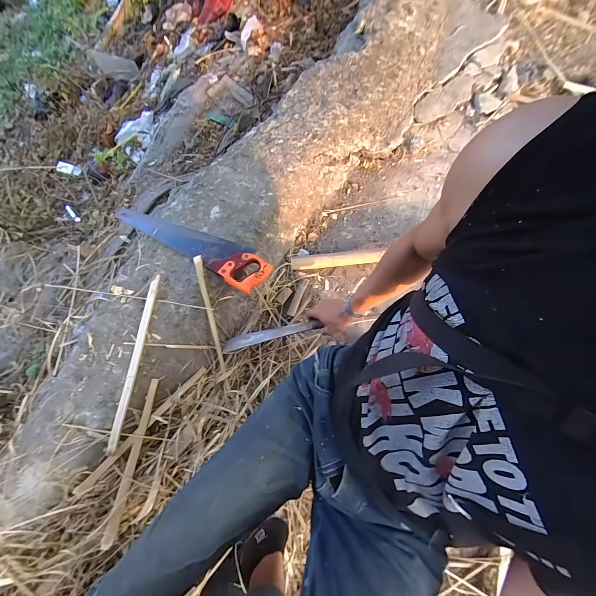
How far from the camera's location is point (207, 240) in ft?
2.782

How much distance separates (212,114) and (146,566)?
152.2 cm

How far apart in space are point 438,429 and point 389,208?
2.958 ft

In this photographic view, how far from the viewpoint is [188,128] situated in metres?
1.270

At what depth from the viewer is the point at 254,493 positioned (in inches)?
18.04

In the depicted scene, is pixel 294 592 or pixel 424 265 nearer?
pixel 424 265

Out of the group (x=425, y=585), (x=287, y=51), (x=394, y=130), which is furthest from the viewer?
(x=287, y=51)

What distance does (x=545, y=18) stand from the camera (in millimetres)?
1239

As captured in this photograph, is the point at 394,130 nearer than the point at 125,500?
No

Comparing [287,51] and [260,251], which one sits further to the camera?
[287,51]

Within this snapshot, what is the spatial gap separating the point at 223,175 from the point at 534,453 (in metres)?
0.997

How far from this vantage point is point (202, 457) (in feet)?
2.496

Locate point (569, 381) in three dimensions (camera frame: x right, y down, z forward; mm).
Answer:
(166, 51, 175)

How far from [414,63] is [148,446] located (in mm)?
1581

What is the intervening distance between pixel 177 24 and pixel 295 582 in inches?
108.94

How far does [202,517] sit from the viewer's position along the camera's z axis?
43.4 cm

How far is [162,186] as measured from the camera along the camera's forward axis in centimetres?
118.1

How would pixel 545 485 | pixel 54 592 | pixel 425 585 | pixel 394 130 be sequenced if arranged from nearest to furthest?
pixel 545 485
pixel 425 585
pixel 54 592
pixel 394 130

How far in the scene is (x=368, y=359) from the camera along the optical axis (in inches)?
15.58

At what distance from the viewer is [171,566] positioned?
415mm

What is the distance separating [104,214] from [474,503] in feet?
4.728

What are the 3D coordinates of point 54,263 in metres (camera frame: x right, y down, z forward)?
(-0.938, -0.133, 1.100)

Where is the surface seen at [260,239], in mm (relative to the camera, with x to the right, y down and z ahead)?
(-118, -183, 902)
